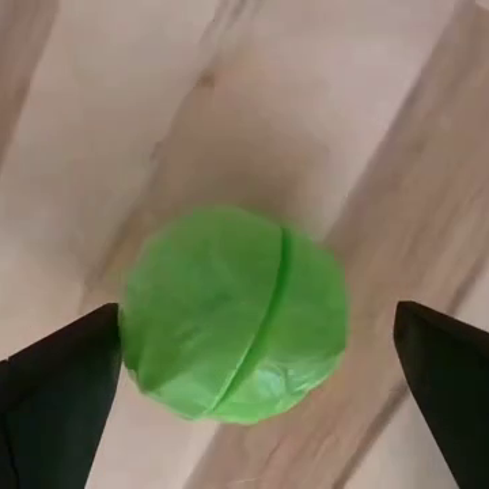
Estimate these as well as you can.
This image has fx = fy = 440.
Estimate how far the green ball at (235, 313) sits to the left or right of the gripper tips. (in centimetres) 0.8 centimeters left
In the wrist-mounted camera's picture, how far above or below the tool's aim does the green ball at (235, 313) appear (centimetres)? 1.0 centimeters up
